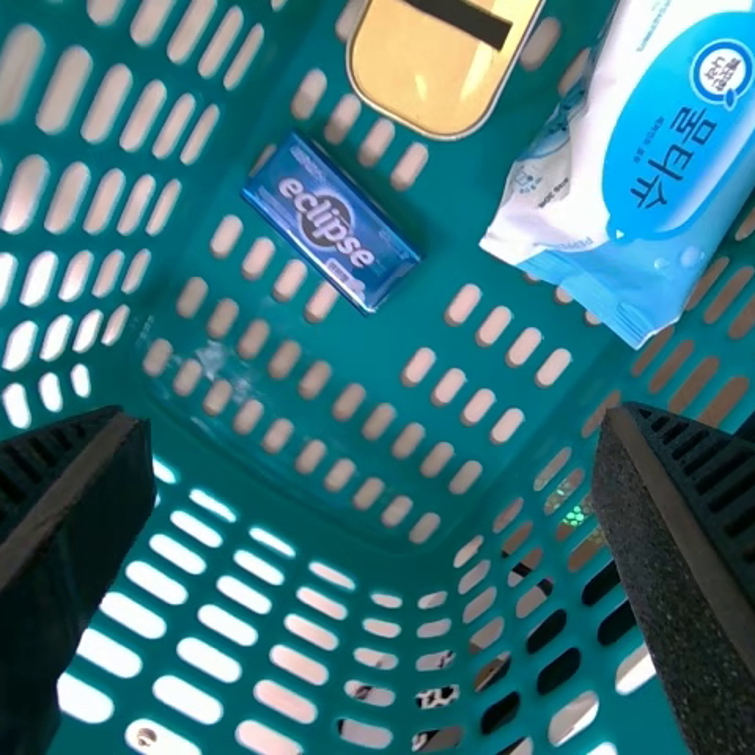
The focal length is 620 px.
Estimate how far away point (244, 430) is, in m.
0.32
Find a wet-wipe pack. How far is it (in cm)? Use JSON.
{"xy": [681, 151], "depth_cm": 21.6}
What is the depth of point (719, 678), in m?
0.07
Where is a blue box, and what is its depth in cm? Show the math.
Location: (331, 222)
Endpoints: (268, 159), (394, 284)
Span in the image = √((394 − 268)² + (284 − 159)²) = 177 px
Physical span ≈ 7.5 cm
Distance from the camera = focal length × physical span / span in the image = 620 × 7.5 / 177 = 26.3 cm
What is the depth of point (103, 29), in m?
0.17
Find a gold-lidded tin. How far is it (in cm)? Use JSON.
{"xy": [438, 63], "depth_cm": 21.7}
